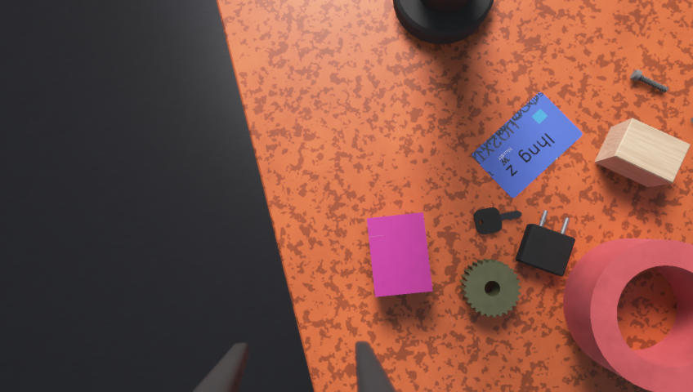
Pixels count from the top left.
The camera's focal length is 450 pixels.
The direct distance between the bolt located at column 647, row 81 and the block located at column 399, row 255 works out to 27 centimeters.
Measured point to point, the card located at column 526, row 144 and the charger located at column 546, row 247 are 9 centimeters apart.
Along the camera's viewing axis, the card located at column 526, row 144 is 40 centimeters out.
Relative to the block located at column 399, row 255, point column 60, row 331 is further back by 84 centimeters.
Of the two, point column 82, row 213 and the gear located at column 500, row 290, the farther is point column 82, row 213.
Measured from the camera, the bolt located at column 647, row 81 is 39 centimeters away.
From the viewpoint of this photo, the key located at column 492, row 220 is 39 centimeters away.
